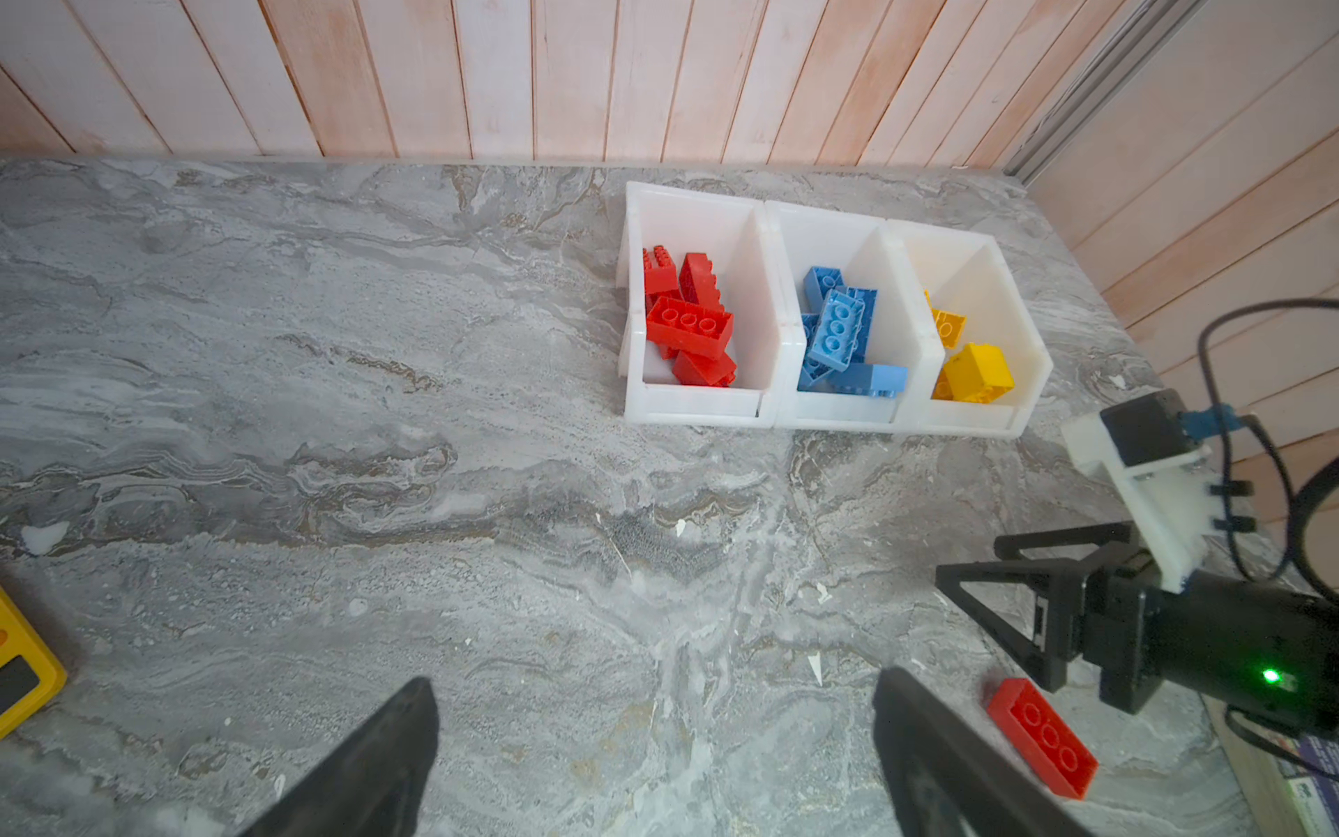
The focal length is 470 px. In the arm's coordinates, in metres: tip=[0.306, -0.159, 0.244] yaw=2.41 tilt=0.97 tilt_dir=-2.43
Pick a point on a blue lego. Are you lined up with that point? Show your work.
Blue lego: pixel (867, 379)
Where the gripper would land if lowered straight down: (582, 705)
Error right in the image ≈ 0.211 m
Error up in the image ≈ 0.214 m
Image right, in the arm's axes = (cos(yaw), sin(yaw)) = (cos(2.41), sin(2.41)) = (-0.744, 0.668)
Image up, in the arm's axes = (-sin(yaw), cos(yaw)) = (-0.668, -0.744)
Move = error right × image right + error up × image up = 0.211 × (-0.744, 0.668) + 0.214 × (-0.668, -0.744) = (-0.300, -0.018) m
Goal = tip + move = (0.306, -0.159) + (-0.300, -0.018) = (0.006, -0.177) m
Length of the move = √((-0.300)² + (-0.018)²) = 0.301 m
Lined up (within 0.02 m)? 0.301 ≥ 0.02, so no
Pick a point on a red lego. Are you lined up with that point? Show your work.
Red lego: pixel (1053, 751)
Where the gripper would land if lowered straight down: (582, 705)
Error right in the image ≈ 0.321 m
Error up in the image ≈ -0.030 m
Image right, in the arm's axes = (cos(yaw), sin(yaw)) = (cos(2.41), sin(2.41)) = (-0.744, 0.668)
Image up, in the arm's axes = (-sin(yaw), cos(yaw)) = (-0.668, -0.744)
Move = error right × image right + error up × image up = 0.321 × (-0.744, 0.668) + (-0.030) × (-0.668, -0.744) = (-0.219, 0.237) m
Goal = tip + move = (0.306, -0.159) + (-0.219, 0.237) = (0.087, 0.078) m
Length of the move = √((-0.219)² + 0.237²) = 0.323 m
Lined up (within 0.02 m)? 0.323 ≥ 0.02, so no
